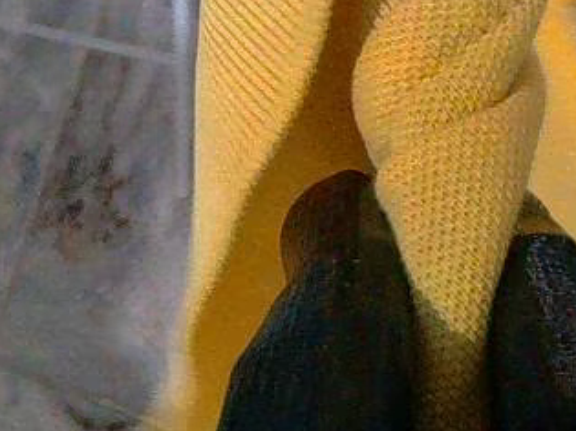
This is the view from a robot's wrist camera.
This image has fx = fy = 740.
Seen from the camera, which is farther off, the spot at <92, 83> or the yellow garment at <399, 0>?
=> spot at <92, 83>
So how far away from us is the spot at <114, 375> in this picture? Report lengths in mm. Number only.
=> 851
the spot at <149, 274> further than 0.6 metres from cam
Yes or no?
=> Yes
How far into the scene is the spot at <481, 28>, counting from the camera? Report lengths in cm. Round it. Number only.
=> 7
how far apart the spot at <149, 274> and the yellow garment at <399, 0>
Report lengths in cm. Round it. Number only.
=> 86
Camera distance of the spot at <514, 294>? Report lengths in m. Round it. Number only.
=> 0.07
